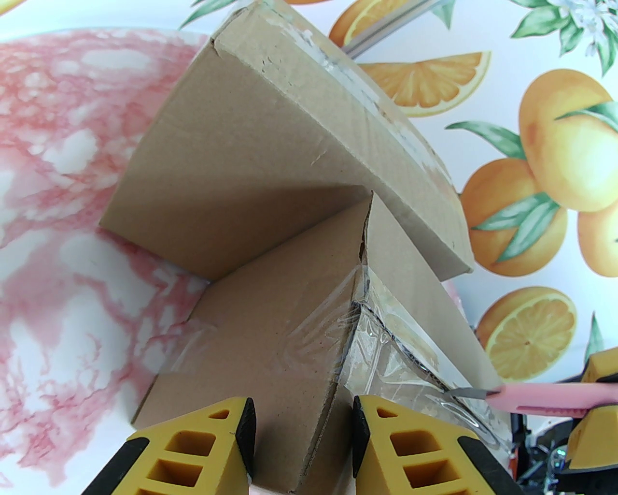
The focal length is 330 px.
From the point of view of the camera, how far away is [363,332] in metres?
0.10

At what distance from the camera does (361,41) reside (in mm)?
622

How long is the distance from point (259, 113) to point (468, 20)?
2.233 feet

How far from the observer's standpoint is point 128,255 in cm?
21.6

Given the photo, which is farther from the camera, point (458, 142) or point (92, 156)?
point (458, 142)

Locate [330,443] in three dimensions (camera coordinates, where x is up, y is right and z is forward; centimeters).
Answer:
(-5.5, 0.8, 7.9)

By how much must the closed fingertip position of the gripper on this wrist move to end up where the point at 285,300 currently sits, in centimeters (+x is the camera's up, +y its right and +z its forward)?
(2.3, -0.2, 5.2)

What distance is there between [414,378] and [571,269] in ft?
2.32

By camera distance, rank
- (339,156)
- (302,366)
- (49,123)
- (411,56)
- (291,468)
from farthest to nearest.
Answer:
(411,56) → (49,123) → (339,156) → (302,366) → (291,468)

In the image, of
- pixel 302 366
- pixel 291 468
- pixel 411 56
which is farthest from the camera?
pixel 411 56

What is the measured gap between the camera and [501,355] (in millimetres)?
691

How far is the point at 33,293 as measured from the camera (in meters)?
0.15

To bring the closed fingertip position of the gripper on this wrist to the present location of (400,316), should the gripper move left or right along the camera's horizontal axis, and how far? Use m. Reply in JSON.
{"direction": "right", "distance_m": 0.043}

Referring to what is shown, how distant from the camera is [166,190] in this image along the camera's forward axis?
168 mm

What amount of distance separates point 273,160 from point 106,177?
0.525ft

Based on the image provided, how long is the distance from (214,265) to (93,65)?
24.3cm

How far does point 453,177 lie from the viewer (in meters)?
0.65

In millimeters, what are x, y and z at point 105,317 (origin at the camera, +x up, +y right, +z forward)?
(-47, -133, 188)

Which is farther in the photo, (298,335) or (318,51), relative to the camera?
(318,51)

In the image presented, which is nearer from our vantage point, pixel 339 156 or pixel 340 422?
pixel 340 422

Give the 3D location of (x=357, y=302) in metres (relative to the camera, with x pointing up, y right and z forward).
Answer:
(-0.018, 0.019, 0.106)

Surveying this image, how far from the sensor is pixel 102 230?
8.11 inches

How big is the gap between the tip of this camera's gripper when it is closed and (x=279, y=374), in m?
0.02

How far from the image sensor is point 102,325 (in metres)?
0.18

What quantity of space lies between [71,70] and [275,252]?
27.0 cm

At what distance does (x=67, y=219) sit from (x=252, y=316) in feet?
0.51

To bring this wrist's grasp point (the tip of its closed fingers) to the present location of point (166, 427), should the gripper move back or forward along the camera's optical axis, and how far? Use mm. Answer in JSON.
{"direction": "back", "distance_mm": 25}
